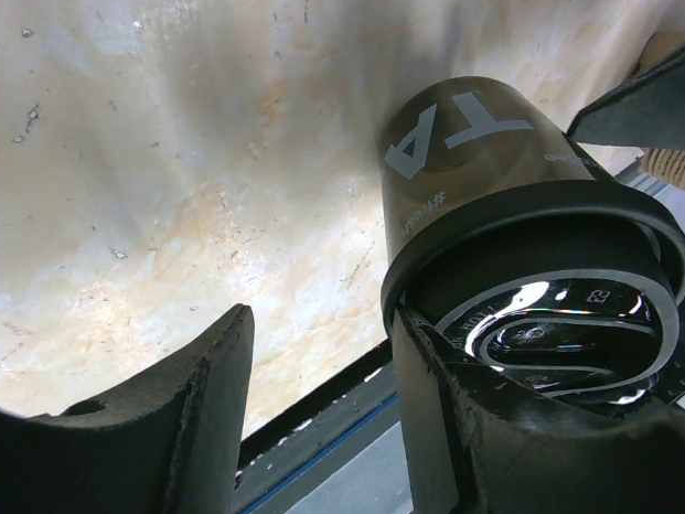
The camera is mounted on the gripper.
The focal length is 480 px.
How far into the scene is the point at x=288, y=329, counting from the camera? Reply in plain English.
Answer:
About 25.0 centimeters.
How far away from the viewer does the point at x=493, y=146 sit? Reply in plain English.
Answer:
Estimated at 14.6 centimeters.
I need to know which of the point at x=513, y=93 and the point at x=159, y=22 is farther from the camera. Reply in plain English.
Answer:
The point at x=513, y=93 is deeper.
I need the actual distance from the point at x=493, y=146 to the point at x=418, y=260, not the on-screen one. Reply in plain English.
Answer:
Around 4.4 centimeters, point to point.
